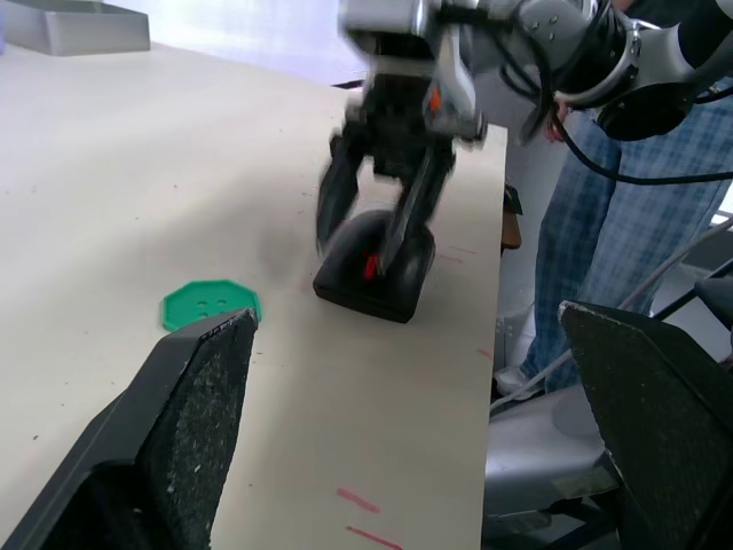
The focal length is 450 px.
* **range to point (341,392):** 19.7 cm
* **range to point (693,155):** 75.4 cm
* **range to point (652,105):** 31.7 cm
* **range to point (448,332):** 24.8 cm
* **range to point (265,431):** 17.2 cm
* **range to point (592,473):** 35.6 cm
